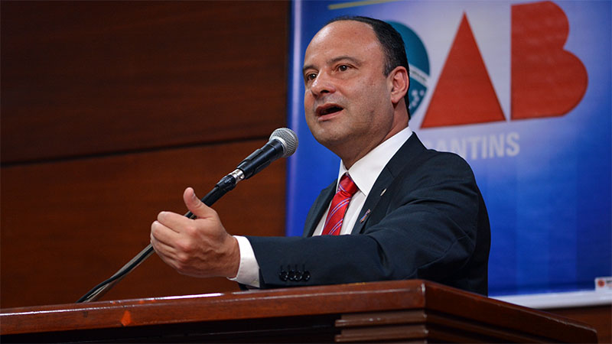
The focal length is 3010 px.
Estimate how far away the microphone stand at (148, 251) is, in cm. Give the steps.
Endpoints: (83, 303), (242, 169)
Physical span ≈ 34.0 cm
Apparent span = √((242 - 83)² + (303 - 169)²) = 208 px
Depth = focal length · physical span / apparent span = 3010 · 34.0 / 208 = 492.0 cm
